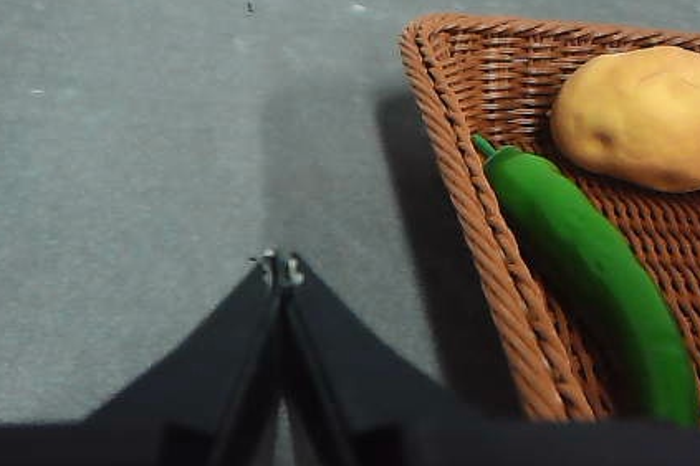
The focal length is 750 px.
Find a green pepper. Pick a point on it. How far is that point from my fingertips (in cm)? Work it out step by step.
Where the fingertips would meet: at (281, 278), depth ≈ 13.3 cm
Green pepper: at (591, 275), depth ≈ 26.0 cm
Ahead = object depth - fingertip depth = 26.0 - 13.3 = 12.7 cm
Right of the fingertips ≈ 10.7 cm
Down from the fingertips ≈ 2.5 cm
Total distance = √(ahead² + right² + down²) = √(12.7² + 10.7² + 2.5²) = 16.8 cm
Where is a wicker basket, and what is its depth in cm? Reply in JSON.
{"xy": [469, 159], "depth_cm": 26.6}
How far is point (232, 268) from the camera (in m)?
0.294
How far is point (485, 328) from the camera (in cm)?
28.0
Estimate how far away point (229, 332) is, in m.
0.099
